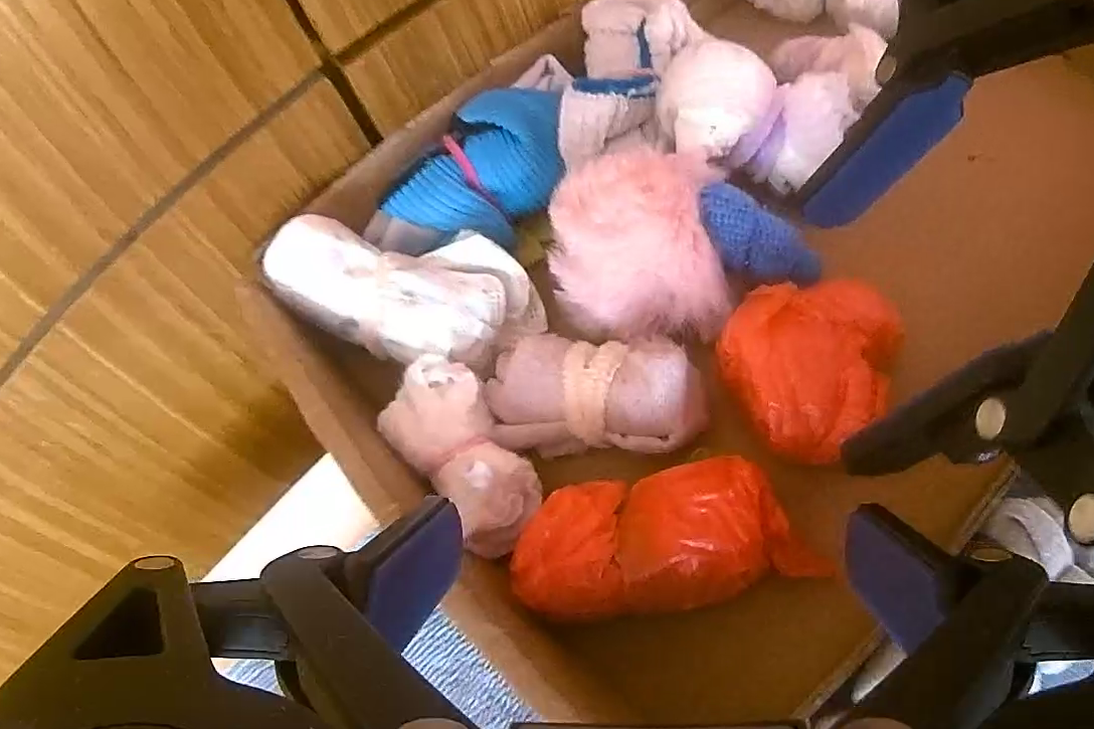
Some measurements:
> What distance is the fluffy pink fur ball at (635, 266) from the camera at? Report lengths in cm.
21.0 centimeters
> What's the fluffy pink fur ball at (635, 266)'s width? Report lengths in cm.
4.4 centimeters
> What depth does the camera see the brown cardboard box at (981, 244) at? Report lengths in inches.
9.2 inches
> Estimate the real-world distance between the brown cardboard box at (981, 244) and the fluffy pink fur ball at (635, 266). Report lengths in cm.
11.9 centimeters
